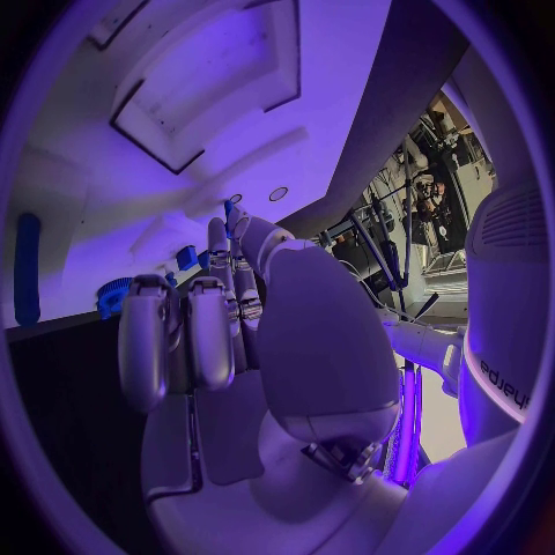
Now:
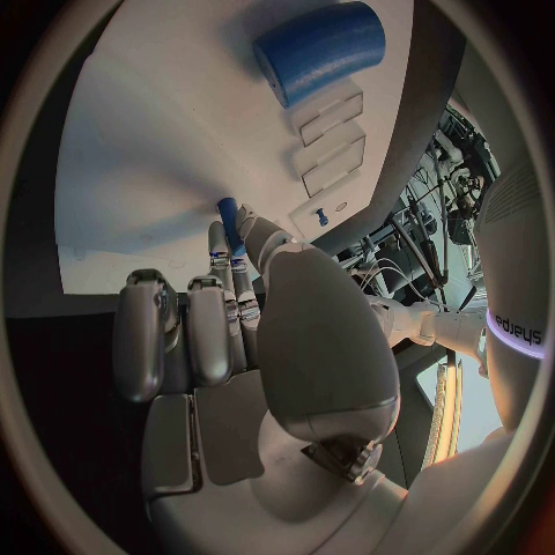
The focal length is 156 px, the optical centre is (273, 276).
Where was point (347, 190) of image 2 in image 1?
[286, 166]
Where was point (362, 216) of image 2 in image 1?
[319, 209]
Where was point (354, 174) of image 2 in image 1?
[297, 135]
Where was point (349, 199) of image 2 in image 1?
[294, 183]
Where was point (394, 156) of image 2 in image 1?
[368, 128]
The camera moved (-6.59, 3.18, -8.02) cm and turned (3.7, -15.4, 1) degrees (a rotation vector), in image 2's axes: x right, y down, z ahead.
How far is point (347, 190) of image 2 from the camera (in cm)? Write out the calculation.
Match in image 1: (286, 166)
Lens distortion: too large to triangulate
Depth ≈ 20.1 cm
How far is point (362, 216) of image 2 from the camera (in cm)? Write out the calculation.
Match in image 1: (319, 209)
Lens distortion: too large to triangulate
Depth ≈ 37.0 cm
